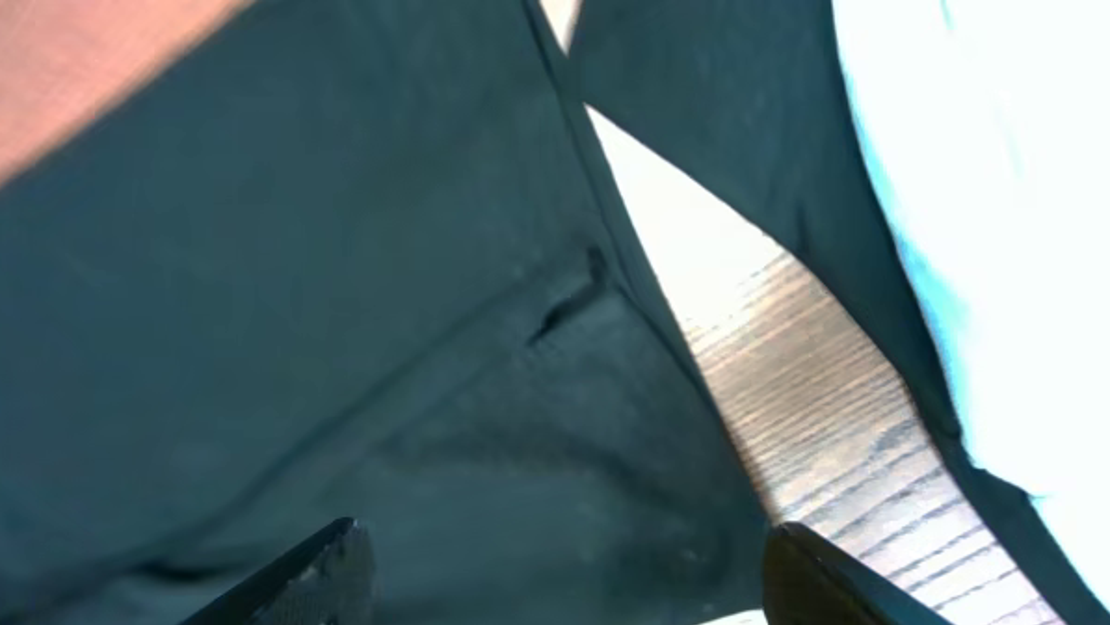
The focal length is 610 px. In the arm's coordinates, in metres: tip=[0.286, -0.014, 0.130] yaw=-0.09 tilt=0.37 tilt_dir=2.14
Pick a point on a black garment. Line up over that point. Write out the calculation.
Black garment: pixel (324, 322)
Spot straight below the gripper: (652, 373)
Offset right in the picture ~ -0.144 m
Offset up in the picture ~ 0.014 m
Picture right, in the arm's axes = (cos(yaw), sin(yaw)) = (cos(-0.09), sin(-0.09)) = (0.996, -0.090)
Picture up, in the arm's axes = (-sin(yaw), cos(yaw)) = (0.090, 0.996)
Move = offset right * picture right + offset up * picture up = -0.144 * (0.996, -0.090) + 0.014 * (0.090, 0.996) = (-0.142, 0.027) m
Goal = tip + move = (0.286, -0.014) + (-0.142, 0.027) = (0.144, 0.013) m
Length of the move = sqrt((-0.142)**2 + 0.027**2) = 0.145 m
Already lined up (within 0.02 m)? 0.145 >= 0.02, so no
